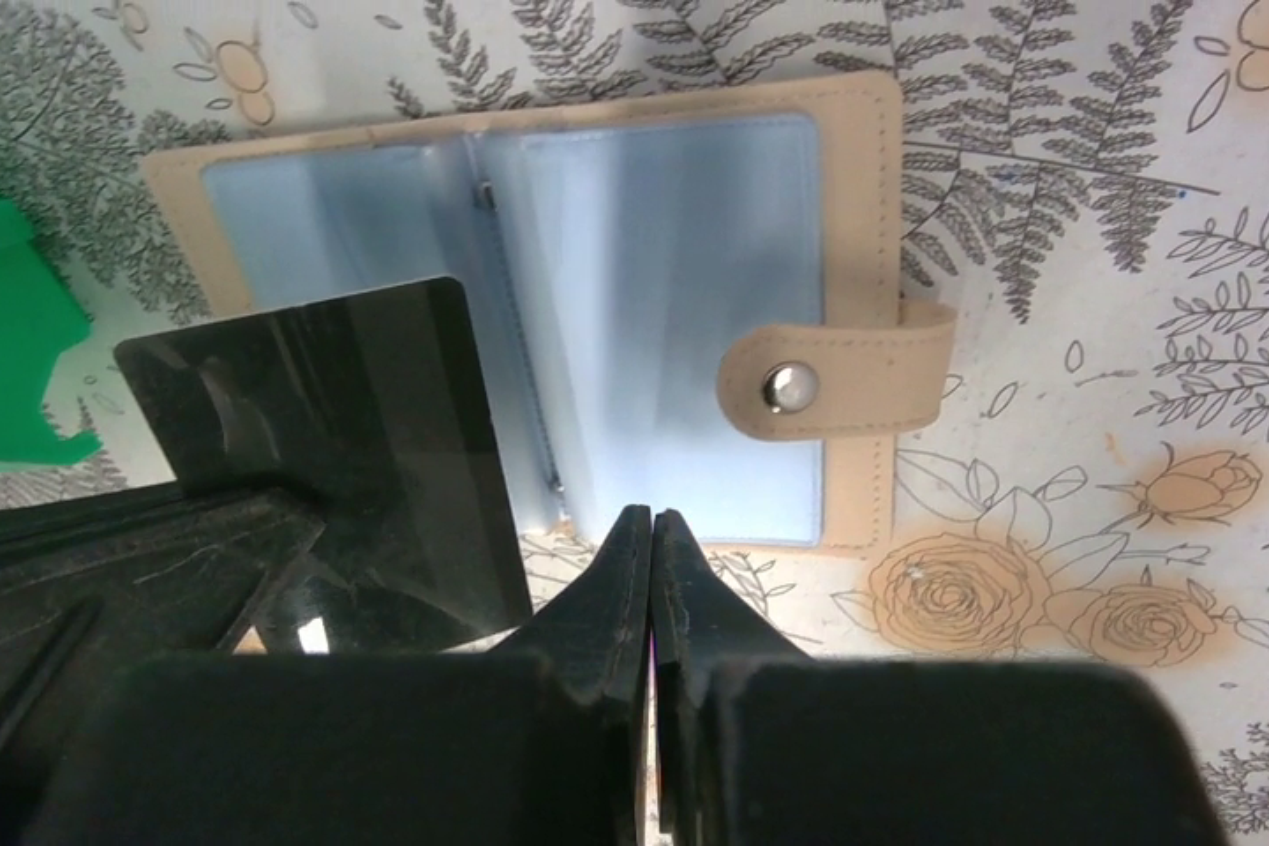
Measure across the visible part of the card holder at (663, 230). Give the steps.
True size ~ 9.6 cm
Edges: (535, 111), (579, 530)
Size in the image = sqrt((579 - 535)**2 + (530 - 111)**2) = 421 px
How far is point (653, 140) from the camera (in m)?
0.134
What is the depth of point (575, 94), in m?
0.141
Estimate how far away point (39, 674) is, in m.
0.124
